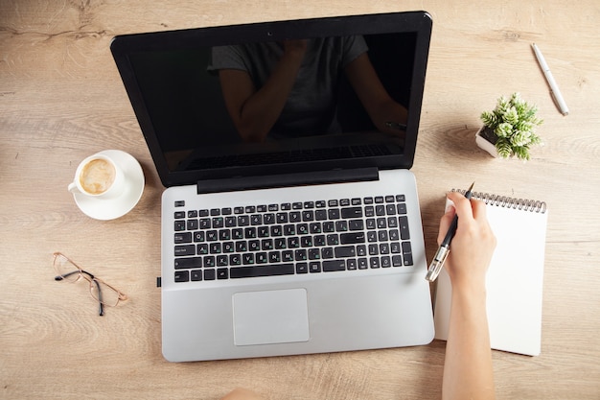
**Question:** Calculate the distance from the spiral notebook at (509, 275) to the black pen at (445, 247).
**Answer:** The straight-line distance between the spiral notebook at (509, 275) and the black pen at (445, 247) is 0.102 m.

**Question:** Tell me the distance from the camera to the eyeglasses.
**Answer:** The eyeglasses appear at a camera distance of 1.046 m.

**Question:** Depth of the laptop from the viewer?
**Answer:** The laptop sits 1.028 m from the camera.

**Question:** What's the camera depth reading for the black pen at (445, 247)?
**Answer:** In camera coordinates, the black pen at (445, 247) has a depth of 0.987 m.

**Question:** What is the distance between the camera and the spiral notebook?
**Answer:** The depth of the spiral notebook is 1.004 m.

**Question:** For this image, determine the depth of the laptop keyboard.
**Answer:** From the viewpoint of this photo, the laptop keyboard is 1.014 m away.

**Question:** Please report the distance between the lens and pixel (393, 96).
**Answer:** The camera depth at pixel (393, 96) is 0.938 m.

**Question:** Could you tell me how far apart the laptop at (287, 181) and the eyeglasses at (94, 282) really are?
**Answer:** Going straight from the laptop at (287, 181) to the eyeglasses at (94, 282) covers 0.312 m.

